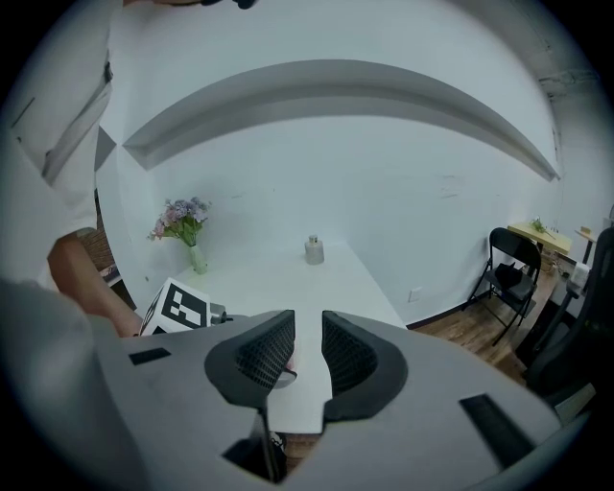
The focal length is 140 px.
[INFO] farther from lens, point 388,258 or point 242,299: point 388,258
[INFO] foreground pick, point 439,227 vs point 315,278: point 315,278
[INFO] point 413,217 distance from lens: 0.623 metres
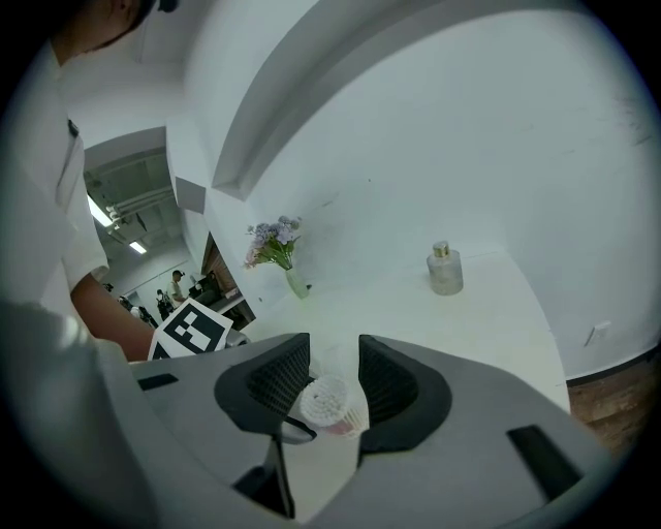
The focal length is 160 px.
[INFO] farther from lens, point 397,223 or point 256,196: point 256,196
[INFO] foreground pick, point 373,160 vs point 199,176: point 373,160
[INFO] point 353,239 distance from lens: 0.540 metres
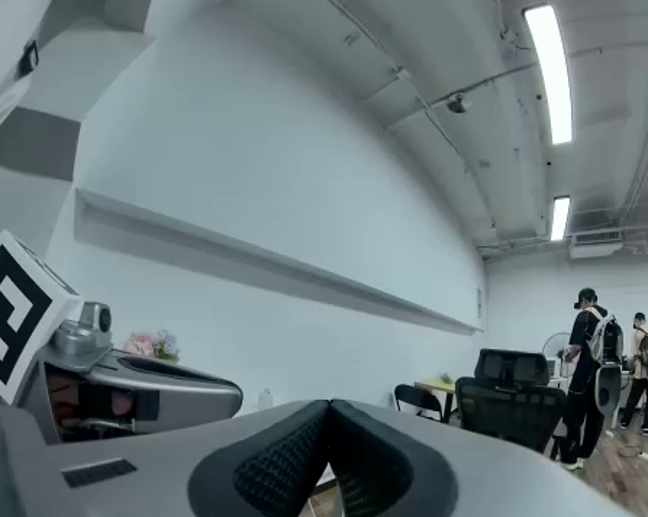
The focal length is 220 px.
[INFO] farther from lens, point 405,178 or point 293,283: point 405,178
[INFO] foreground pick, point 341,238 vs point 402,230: point 341,238
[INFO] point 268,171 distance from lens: 1.072 metres
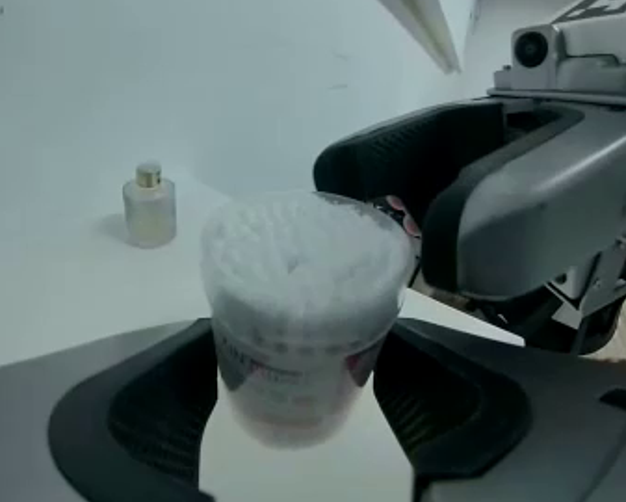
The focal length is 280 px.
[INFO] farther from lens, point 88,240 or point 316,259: point 88,240
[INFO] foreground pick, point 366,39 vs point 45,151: point 45,151
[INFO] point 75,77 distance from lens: 0.246 metres
